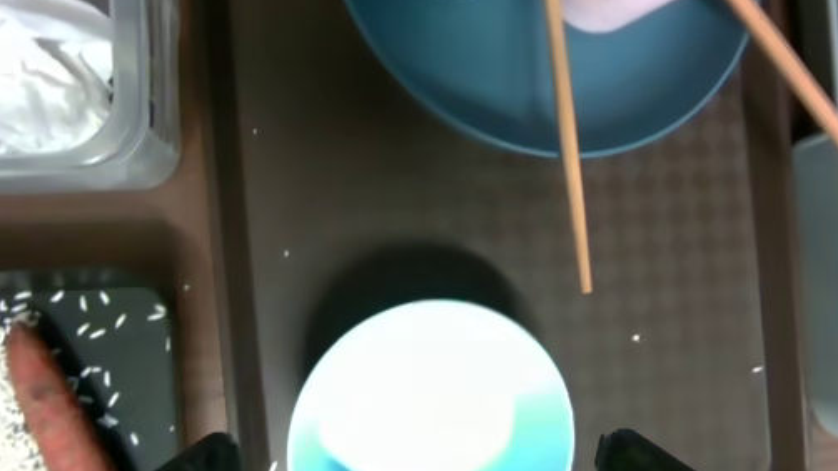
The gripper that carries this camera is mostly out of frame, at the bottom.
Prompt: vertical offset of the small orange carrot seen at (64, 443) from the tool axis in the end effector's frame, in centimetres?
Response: down 8.8

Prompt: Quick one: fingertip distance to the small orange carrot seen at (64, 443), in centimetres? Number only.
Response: 19.3

